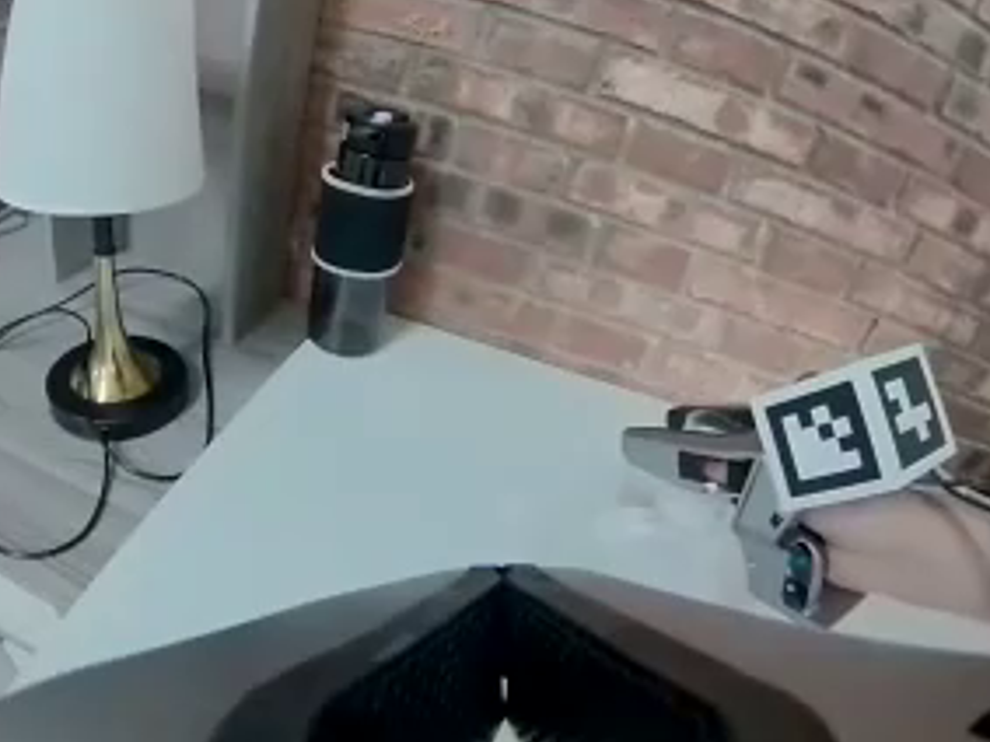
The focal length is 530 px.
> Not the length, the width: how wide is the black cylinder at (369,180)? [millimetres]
around 86 millimetres
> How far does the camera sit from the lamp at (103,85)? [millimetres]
around 267 millimetres
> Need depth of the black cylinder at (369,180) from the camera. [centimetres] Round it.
around 47 centimetres
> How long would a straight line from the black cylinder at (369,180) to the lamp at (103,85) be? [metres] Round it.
around 0.24 metres
